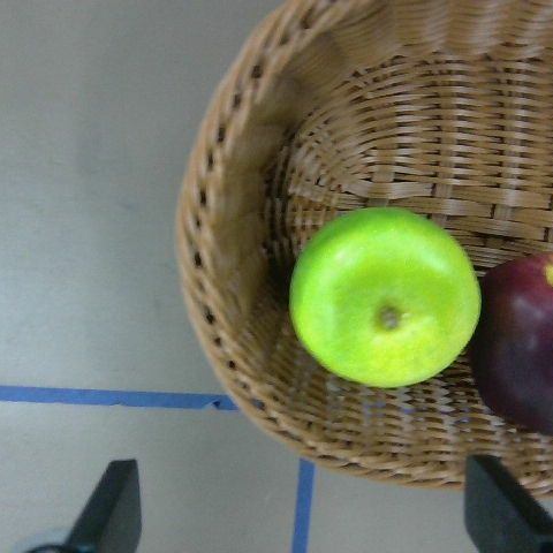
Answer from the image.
Question: Shift needed to aim at the red apple, excluding any forward motion in centimetres?
Answer: Right by 12.1 centimeters, up by 1.6 centimeters.

Question: Let me know the depth of the red apple. I need it in centimetres.
Answer: 24.6 centimeters.

